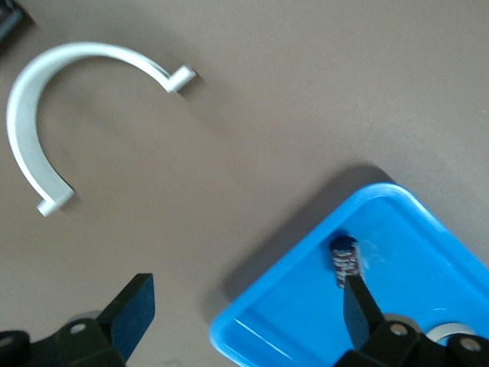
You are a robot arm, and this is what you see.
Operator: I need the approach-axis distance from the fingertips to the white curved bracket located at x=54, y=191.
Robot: Close to 0.140 meters.
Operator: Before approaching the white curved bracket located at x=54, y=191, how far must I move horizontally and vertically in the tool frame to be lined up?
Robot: Go 0.192 meters to the left and 0.030 meters up.
